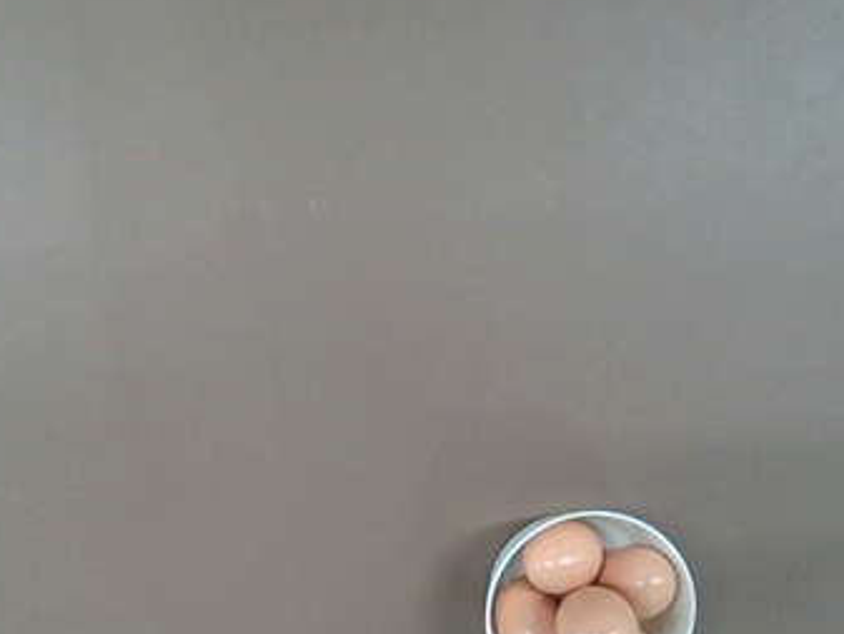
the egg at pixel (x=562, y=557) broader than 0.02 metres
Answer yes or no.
Yes

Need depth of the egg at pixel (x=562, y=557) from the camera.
Around 0.532 metres.

